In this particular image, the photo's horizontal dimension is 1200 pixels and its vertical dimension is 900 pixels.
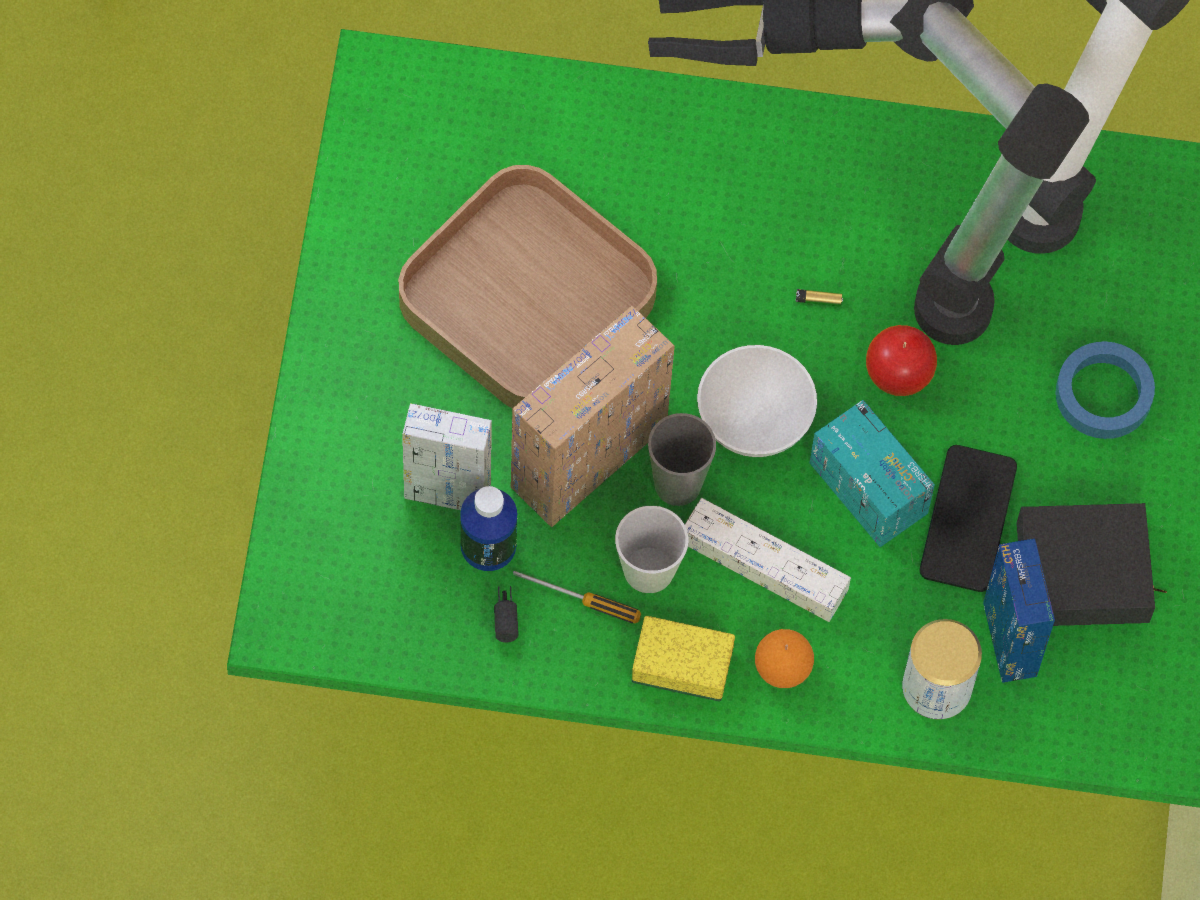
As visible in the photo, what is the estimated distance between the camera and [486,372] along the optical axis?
5.086m

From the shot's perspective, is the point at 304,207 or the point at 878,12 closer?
the point at 878,12

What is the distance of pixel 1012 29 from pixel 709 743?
1098mm

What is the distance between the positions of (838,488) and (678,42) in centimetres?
51.1

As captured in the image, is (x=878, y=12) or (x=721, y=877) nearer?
(x=878, y=12)

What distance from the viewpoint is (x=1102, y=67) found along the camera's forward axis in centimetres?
494.1

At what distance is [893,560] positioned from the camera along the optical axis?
16.589 ft

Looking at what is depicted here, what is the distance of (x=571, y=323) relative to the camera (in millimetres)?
5154

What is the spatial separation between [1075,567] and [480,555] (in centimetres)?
63.2

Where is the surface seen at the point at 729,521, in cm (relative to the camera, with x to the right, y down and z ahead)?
(13.8, 7.6, 502.9)

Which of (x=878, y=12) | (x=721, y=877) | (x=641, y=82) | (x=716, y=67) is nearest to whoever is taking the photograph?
(x=878, y=12)

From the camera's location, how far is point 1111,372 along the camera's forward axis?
16.901 feet

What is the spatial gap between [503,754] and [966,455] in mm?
1003

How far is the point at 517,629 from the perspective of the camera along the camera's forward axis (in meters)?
4.988

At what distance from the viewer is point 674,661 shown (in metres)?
4.961

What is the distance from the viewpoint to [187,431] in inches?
237.64

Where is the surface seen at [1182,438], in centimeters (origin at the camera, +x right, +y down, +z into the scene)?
(63.3, -1.3, 512.2)
